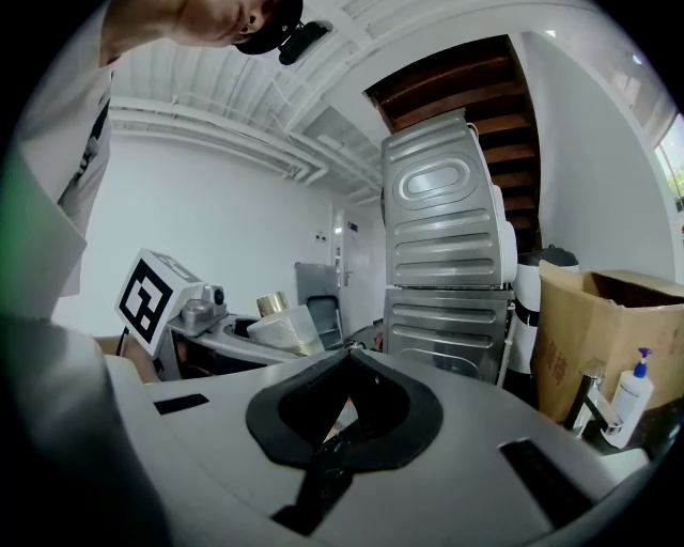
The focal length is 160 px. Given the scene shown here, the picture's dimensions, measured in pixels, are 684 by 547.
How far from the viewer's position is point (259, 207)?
161.0cm

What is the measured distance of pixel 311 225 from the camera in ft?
7.027

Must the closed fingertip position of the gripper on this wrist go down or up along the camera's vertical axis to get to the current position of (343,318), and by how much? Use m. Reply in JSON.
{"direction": "down", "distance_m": 0.664}

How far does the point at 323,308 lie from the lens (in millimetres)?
1955

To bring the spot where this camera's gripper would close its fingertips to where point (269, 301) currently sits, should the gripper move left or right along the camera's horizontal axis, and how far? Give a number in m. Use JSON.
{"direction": "left", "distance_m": 0.068}

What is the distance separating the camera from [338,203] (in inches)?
98.58

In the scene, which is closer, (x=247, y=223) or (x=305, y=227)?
(x=247, y=223)

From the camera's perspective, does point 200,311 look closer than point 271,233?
Yes

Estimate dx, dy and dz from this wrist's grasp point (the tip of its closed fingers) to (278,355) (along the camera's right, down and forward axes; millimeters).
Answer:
(-47, 13, 6)

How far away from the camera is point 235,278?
1411 mm

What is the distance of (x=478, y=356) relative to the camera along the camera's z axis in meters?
0.450

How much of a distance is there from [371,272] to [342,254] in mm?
798

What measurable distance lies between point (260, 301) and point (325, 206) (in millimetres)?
2423

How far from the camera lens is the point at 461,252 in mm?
522

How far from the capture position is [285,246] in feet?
6.067

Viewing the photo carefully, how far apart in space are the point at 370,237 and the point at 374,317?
5.103ft

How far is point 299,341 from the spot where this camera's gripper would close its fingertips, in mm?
42

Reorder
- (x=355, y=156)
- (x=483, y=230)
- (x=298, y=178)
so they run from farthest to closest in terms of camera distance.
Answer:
(x=298, y=178)
(x=355, y=156)
(x=483, y=230)

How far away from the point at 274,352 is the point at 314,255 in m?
2.100

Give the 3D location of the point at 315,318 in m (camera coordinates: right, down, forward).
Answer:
(-0.370, 0.556, 1.840)

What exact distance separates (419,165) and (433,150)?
0.098 m

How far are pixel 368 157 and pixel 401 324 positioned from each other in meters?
2.246

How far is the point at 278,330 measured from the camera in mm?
127

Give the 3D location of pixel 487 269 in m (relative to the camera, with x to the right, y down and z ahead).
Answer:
(0.491, -0.008, 0.456)

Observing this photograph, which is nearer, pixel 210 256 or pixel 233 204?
pixel 210 256

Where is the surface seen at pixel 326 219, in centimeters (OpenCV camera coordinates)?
(-31.0, -79.0, 233.7)

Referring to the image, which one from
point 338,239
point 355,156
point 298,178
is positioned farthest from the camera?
point 338,239
